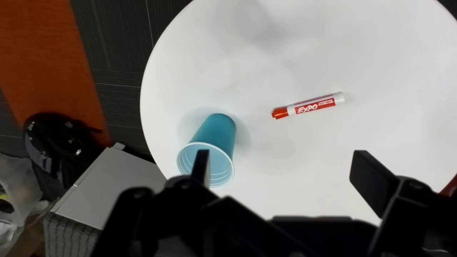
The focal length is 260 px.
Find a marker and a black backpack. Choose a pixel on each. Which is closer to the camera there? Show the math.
Marker: pixel (330, 100), depth ≈ 42.7 cm
Black backpack: pixel (62, 146), depth ≈ 133.7 cm
Comparison: 42.7 < 133.7
Closer to the camera: marker
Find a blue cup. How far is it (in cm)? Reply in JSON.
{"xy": [213, 137], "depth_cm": 41.2}
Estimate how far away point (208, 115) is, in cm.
49.8
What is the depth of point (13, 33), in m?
1.205
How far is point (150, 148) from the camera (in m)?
0.570
